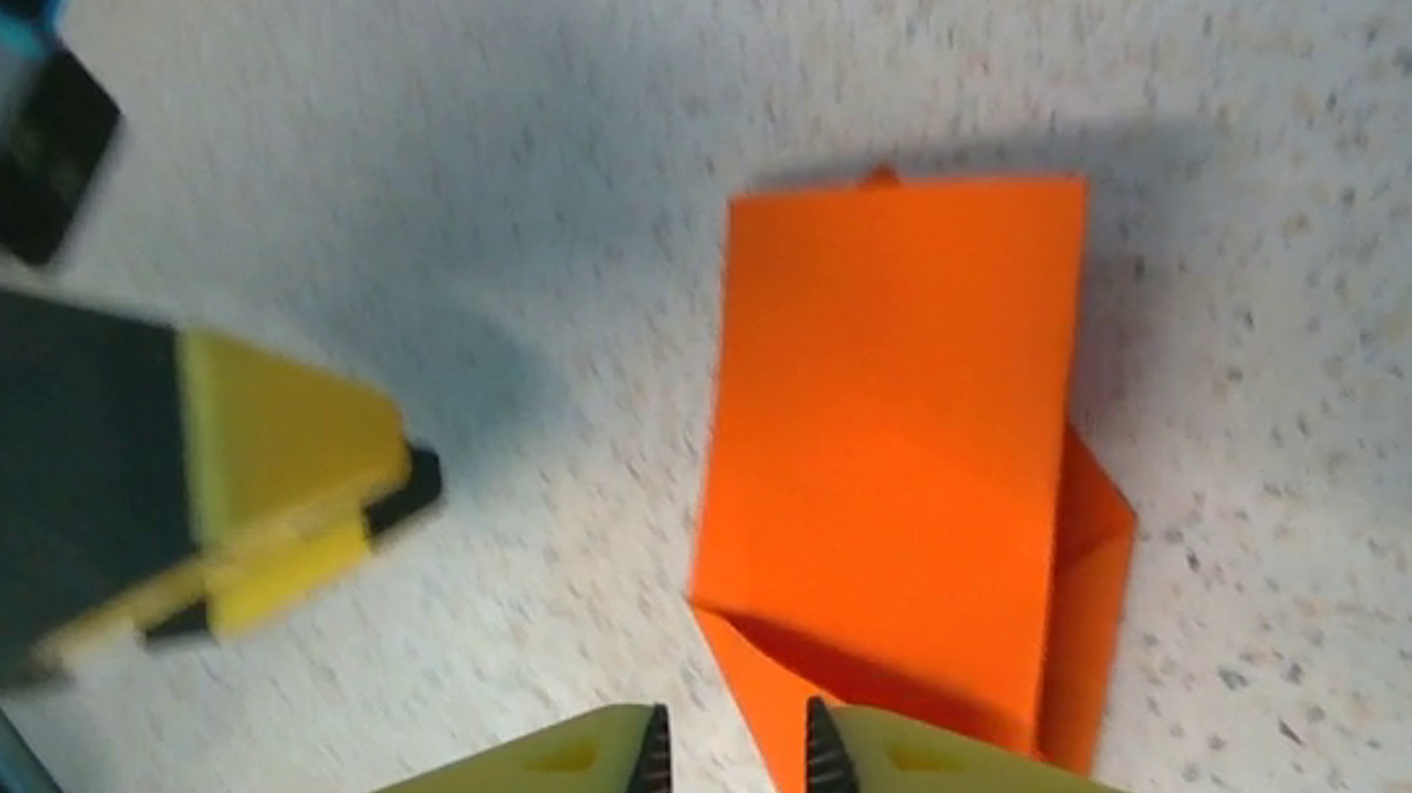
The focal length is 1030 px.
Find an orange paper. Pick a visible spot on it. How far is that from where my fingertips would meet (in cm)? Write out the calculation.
Where the fingertips would meet: pixel (739, 755), depth: about 9.3 cm
Orange paper: pixel (914, 541), depth: about 19.7 cm
Ahead = object depth - fingertip depth = 19.7 - 9.3 = 10.4 cm
Right of the fingertips: about 3.5 cm
Down from the fingertips: about -0.3 cm
Distance = sqrt(ahead^2 + right^2 + down^2) = sqrt(10.4^2 + 3.5^2 + (-0.3)^2) = 11.0 cm
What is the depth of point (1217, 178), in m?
0.196
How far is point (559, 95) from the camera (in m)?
0.306
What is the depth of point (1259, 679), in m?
0.178
